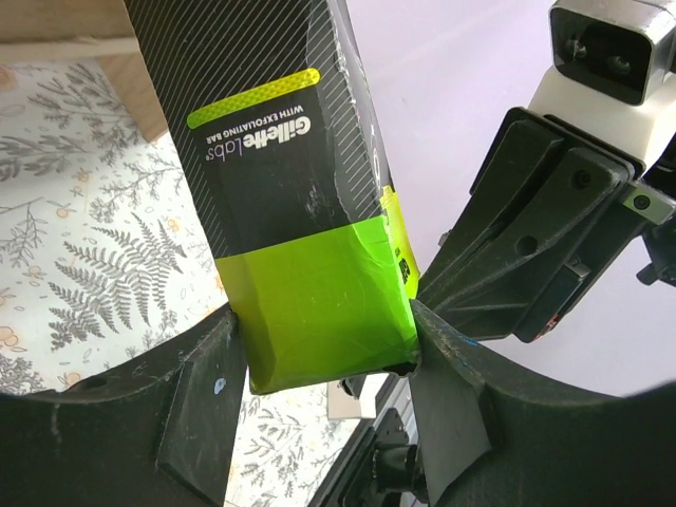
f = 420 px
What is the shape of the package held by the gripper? The package is a rectangular box.
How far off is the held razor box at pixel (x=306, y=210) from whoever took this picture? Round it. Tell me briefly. About 0.11 meters.
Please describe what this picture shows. A gripper with dark fingers holds a black and green Gillette Labs box above a surface with a fern and floral pattern, while another robotic arm with a black gripper is visible on the right.
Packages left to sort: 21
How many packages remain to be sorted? 21 packages.
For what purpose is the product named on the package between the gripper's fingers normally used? Shaving hair.
